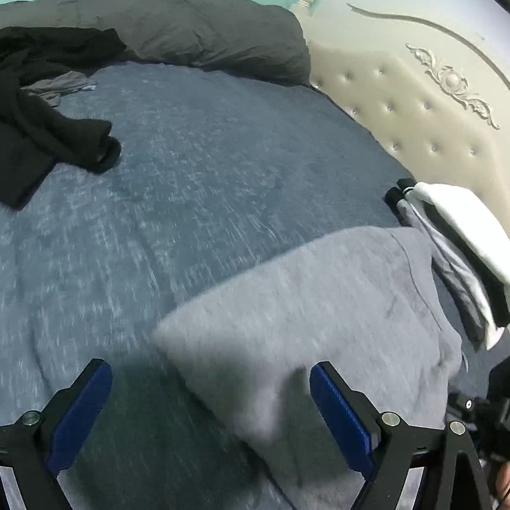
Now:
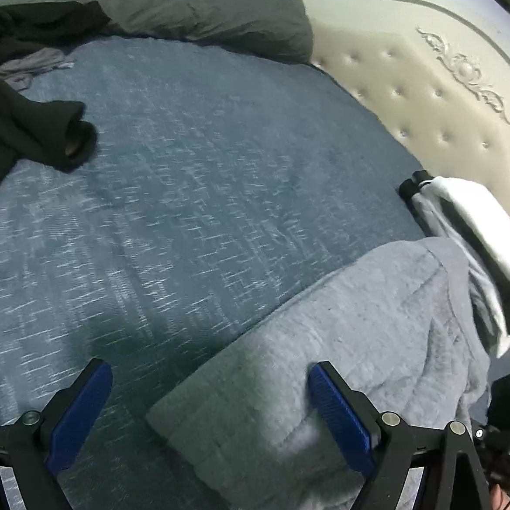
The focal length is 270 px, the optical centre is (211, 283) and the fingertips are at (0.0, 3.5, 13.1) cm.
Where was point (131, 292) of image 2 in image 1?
[145, 257]
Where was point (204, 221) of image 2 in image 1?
[201, 213]
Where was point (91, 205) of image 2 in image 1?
[116, 197]
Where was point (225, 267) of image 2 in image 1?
[216, 245]
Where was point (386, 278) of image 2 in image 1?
[349, 254]
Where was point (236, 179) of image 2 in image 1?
[228, 184]
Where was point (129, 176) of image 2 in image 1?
[145, 179]
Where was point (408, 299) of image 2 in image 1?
[369, 272]
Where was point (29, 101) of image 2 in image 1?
[63, 117]
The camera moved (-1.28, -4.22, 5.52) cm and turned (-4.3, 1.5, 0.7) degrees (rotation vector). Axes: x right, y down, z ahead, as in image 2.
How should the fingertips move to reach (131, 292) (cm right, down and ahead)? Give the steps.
Same point in image 1: (145, 257)
Lens distortion: small
With the camera's turn undone = (145, 257) rotated by (4.3, -1.5, -0.7) degrees = (136, 237)
Parallax in y = 237 − 292 = -55 px
Pixels from centre = 237 − 283 = -46 px
Depth = (focal length × move down − pixels from centre × move ahead) / parallax = (270 × (-4.22) − (-46) × 5.52) / (-55) = (-1139.4 − (-253.92)) / (-55) = -885.48 / (-55) = 16.1 cm
Right of the camera = (x − centre x) × depth / focal length = (131 − 211) × 16.1 / 270 = -4.8 cm
Down from the camera = (y − centre y) × depth / focal length = (292 − 283) × 16.1 / 270 = 0.5 cm
From the fingertips = (right, down, depth) − fingertips = (-4.8, 0.5, 16.1) − (0.0, 3.5, 13.1) = (-4.8, -3.0, 3.0) cm
Between the fingers? no
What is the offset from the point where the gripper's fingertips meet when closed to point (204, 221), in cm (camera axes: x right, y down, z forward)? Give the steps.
Same point in image 1: (201, 213)
Lens distortion: small
With the camera's turn undone = (201, 213) rotated by (4.3, -1.5, -0.7) degrees = (193, 191)
Parallax in y = 191 − 221 = -30 px
Pixels from centre = 191 − 283 = -92 px
Depth = (focal length × move down − pixels from centre × move ahead) / parallax = (270 × (-4.22) − (-92) × 5.52) / (-30) = (-1139.4 − (-507.84)) / (-30) = -631.56 / (-30) = 21.1 cm
Right of the camera ≈ -0.6 cm
Down from the camera ≈ -5.0 cm
From the fingertips = (right, down, depth) − fingertips = (-0.6, -5.0, 21.1) − (0.0, 3.5, 13.1) = (-0.6, -8.5, 8.0) cm
Between the fingers? no
